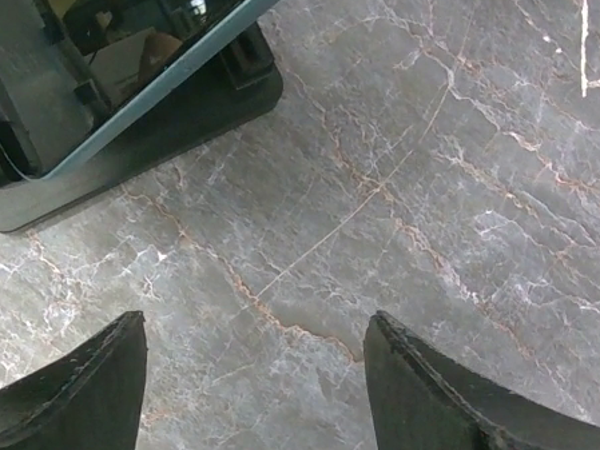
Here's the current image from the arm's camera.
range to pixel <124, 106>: 12 centimetres
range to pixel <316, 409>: 21 centimetres
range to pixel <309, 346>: 21 centimetres
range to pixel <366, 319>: 22 centimetres
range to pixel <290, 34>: 22 centimetres
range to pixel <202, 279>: 21 centimetres
